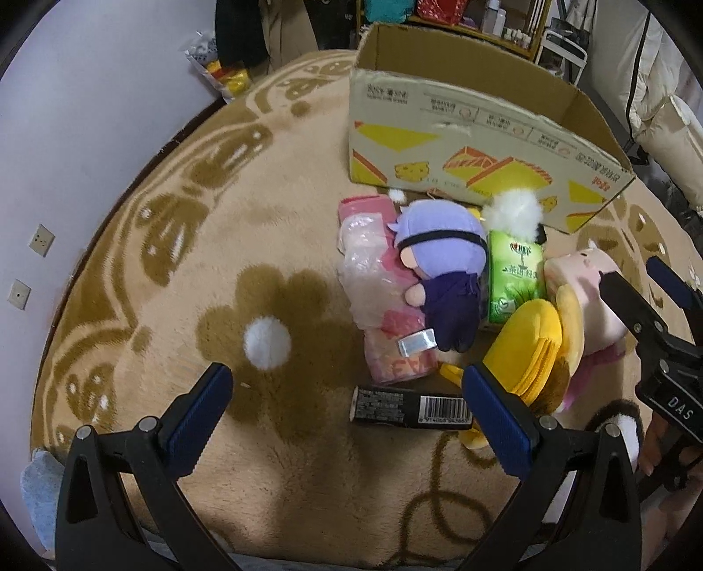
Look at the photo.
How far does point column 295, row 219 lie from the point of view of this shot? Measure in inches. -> 8.5 in.
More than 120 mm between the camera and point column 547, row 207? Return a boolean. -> true
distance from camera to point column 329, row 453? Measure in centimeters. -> It's 14.9 cm away.
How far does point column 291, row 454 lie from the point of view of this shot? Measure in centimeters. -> 14.7 cm from the camera.
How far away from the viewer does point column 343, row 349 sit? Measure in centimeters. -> About 17.6 cm from the camera.
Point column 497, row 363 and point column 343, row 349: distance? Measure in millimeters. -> They're about 97 mm apart.
